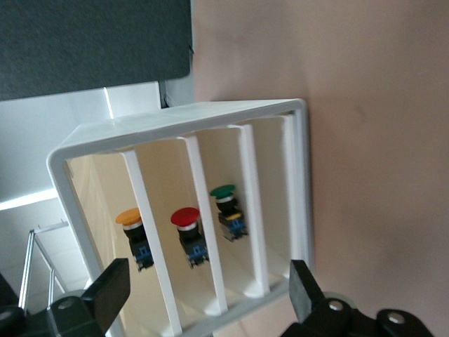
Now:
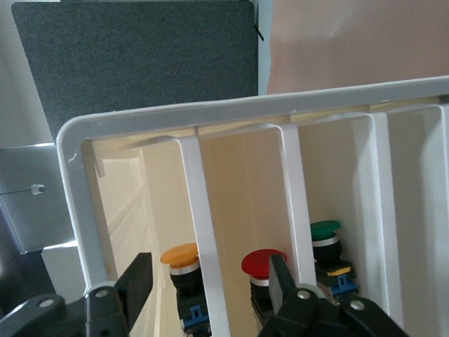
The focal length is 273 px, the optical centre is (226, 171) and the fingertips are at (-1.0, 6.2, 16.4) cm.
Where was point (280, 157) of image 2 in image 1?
[188, 156]
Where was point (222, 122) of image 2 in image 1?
[148, 140]
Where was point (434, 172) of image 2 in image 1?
[286, 153]
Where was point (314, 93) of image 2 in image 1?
[204, 118]
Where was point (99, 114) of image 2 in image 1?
[71, 145]
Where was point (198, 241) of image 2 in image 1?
[140, 209]
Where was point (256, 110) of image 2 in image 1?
[169, 132]
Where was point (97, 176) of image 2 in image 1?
[71, 177]
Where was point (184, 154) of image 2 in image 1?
[126, 161]
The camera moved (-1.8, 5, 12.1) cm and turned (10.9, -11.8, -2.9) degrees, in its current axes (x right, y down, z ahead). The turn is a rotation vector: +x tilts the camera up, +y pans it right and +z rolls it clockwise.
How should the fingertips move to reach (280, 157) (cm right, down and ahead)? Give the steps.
Match in image 1: (188, 156)
Lens distortion: small
Corrected for the turn = (188, 156) rotated by (-10.9, 11.8, 2.9) degrees = (244, 208)
Parallax in y = 208 - 157 = 51 px
Pixels from centre = 208 - 171 = 37 px
Depth = (focal length × move down - pixels from centre × move ahead) / parallax = (273 × 5 - 37 × 12.1) / 51 = (1365 - 447.7) / 51 = 917.3 / 51 = 18.0 cm
Right of the camera = (x - centre x) × depth / focal length = (280 - 226) × 18.0 / 273 = 3.6 cm
Down from the camera = (y - centre y) × depth / focal length = (157 - 171) × 18.0 / 273 = -0.9 cm
From the fingertips = (right, down, depth) - fingertips = (3.6, -0.9, 18.0) - (-1.0, 6.2, 16.4) = (4.6, -7.1, 1.6) cm
Is that point where the fingertips would close? no
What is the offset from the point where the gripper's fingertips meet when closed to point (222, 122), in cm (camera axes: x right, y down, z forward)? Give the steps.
Match in image 1: (148, 140)
Lens distortion: small
Corrected for the turn = (148, 140) rotated by (-10.9, 11.8, 2.9) degrees = (207, 190)
Parallax in y = 190 - 122 = 68 px
Pixels from centre = 190 - 171 = 19 px
Depth = (focal length × move down - pixels from centre × move ahead) / parallax = (273 × 5 - 19 × 12.1) / 68 = (1365 - 229.9) / 68 = 1135.1 / 68 = 16.7 cm
Right of the camera = (x - centre x) × depth / focal length = (222 - 226) × 16.7 / 273 = -0.2 cm
Down from the camera = (y - centre y) × depth / focal length = (122 - 171) × 16.7 / 273 = -3.0 cm
From the fingertips = (right, down, depth) - fingertips = (-0.2, -3.0, 16.7) - (-1.0, 6.2, 16.4) = (0.8, -9.2, 0.3) cm
Is that point where the fingertips would close? no
